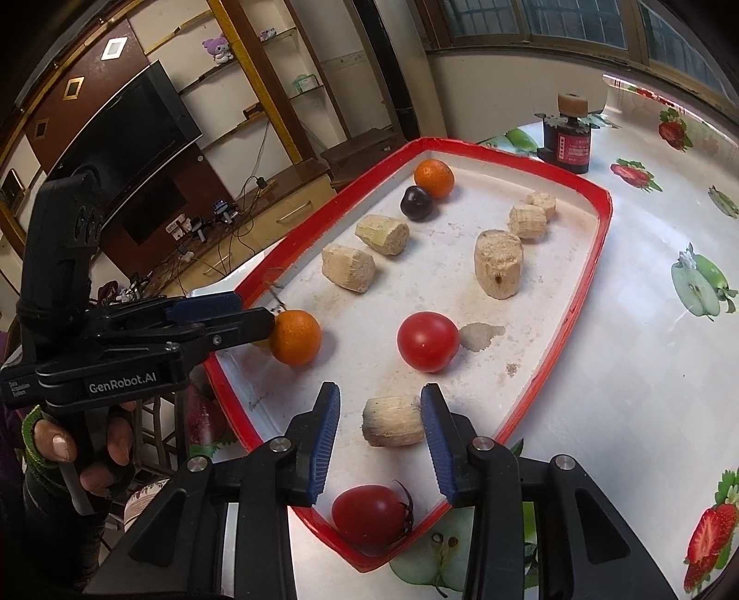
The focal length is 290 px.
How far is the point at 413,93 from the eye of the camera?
135.8cm

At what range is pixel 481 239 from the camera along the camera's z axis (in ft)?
0.540

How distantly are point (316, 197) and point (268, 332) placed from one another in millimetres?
1647

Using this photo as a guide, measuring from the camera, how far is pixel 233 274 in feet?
0.864

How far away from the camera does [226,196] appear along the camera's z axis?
1664 mm

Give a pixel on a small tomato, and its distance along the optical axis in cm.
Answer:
(372, 513), 9.9 cm

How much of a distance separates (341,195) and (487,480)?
0.783 feet

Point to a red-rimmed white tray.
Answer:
[592,257]

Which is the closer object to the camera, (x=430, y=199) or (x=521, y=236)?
(x=521, y=236)

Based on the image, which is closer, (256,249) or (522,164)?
(522,164)

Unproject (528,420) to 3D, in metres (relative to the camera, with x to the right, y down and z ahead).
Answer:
(0.079, 0.053, 0.126)

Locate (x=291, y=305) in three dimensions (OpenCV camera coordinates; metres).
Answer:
(-0.067, -0.009, 0.218)

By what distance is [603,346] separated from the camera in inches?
5.14

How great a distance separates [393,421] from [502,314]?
0.093 m

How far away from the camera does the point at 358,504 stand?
0.103 m

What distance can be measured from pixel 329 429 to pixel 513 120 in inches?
72.46

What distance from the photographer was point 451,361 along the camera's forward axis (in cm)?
14.4

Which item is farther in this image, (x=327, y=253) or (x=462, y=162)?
(x=462, y=162)

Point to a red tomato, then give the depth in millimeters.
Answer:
[427,340], 139 millimeters

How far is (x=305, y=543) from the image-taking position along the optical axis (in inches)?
4.63
